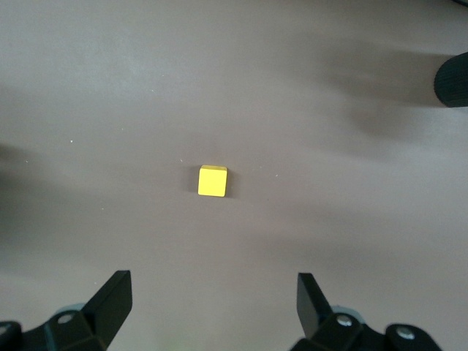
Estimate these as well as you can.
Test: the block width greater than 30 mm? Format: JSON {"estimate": true}
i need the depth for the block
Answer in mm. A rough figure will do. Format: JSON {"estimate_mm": 522}
